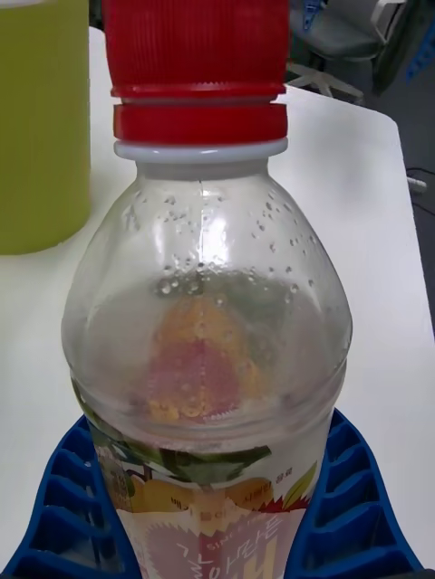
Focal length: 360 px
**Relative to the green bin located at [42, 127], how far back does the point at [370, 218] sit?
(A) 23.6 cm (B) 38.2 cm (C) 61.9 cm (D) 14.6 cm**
A

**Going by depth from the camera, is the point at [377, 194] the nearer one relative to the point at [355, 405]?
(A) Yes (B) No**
B

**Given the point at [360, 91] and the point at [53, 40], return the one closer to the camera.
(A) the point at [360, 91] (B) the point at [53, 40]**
B

